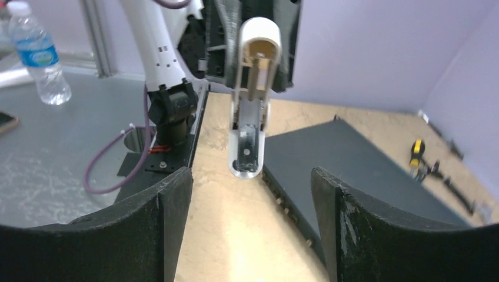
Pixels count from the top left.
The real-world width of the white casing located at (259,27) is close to 0.022 m.
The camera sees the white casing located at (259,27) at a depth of 0.131 m.
